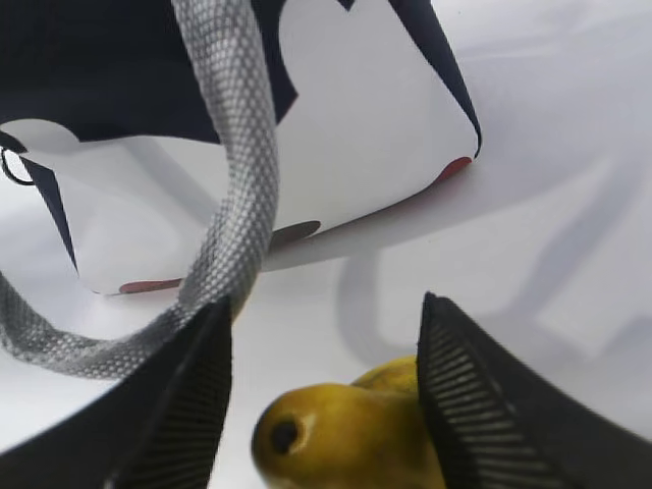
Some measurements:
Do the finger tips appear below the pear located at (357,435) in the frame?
no

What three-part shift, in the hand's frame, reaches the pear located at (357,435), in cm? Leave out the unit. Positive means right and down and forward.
+0.6, +0.6, -2.6

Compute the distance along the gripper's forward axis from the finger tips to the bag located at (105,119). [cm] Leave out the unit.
8.0

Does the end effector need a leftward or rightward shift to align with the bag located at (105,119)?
left

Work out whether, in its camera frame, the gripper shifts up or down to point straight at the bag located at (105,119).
up

